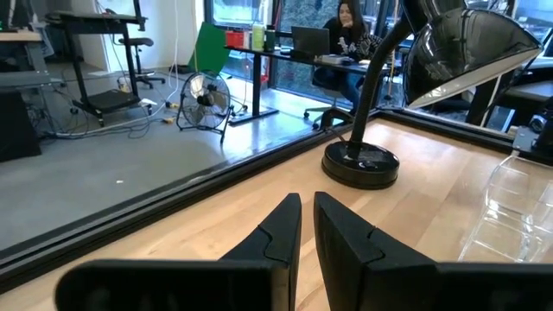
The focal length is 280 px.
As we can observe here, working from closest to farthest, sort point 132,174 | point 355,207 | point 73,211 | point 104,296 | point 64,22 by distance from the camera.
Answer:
point 104,296, point 355,207, point 73,211, point 132,174, point 64,22

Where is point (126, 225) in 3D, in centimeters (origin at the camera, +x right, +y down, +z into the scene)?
(-17.7, 7.8, 32.2)

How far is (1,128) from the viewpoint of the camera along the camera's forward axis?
207.8 cm

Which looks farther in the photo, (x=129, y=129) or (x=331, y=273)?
(x=129, y=129)

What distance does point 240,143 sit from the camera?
275.9cm

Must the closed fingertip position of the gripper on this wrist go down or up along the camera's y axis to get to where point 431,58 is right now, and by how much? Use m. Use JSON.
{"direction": "up", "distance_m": 0.129}

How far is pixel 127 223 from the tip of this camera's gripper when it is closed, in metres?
0.288

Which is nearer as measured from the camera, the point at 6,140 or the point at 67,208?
the point at 67,208

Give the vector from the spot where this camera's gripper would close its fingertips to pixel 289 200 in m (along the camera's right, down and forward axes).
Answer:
(-0.006, -0.004, -0.013)

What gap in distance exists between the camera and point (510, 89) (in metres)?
1.000

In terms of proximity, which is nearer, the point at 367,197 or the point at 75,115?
the point at 367,197

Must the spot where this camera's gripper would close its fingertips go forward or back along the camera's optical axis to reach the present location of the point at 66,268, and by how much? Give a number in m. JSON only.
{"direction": "forward", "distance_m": 0.159}

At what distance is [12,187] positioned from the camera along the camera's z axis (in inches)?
72.64

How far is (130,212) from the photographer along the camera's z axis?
13.19 inches

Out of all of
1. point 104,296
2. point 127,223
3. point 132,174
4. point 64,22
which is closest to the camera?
point 104,296

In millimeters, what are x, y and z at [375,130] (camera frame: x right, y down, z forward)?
(242, -71, 701)

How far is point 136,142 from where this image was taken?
258.5 cm

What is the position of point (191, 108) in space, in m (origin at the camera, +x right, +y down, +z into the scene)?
(-0.904, -0.514, 2.883)

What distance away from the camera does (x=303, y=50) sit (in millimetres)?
2438

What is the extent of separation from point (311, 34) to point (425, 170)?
2144 mm

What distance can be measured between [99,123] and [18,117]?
0.749m

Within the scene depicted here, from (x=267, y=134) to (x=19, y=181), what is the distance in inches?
80.21

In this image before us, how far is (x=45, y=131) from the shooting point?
2.492 metres

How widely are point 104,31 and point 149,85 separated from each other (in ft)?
4.815

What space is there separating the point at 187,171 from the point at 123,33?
5.833 feet

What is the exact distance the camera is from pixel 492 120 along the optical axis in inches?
43.33

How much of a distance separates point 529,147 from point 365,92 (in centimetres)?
42.4
